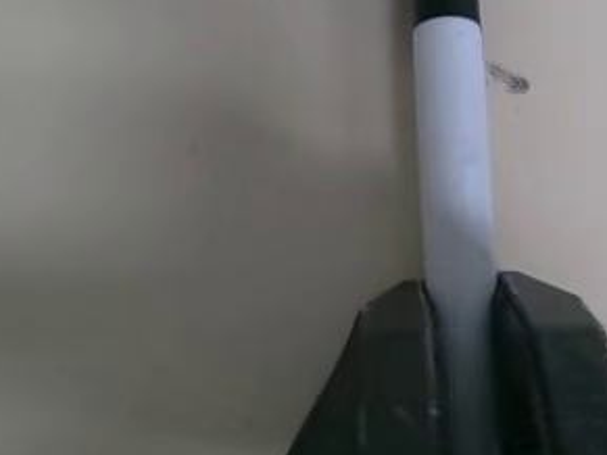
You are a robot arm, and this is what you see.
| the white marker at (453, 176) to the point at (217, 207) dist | 3 cm |
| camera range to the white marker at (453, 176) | 10 cm |
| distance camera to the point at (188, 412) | 10 cm |
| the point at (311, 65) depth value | 11 cm |
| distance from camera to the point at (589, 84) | 11 cm |
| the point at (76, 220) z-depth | 11 cm |
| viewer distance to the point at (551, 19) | 12 cm |
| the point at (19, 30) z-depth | 11 cm |
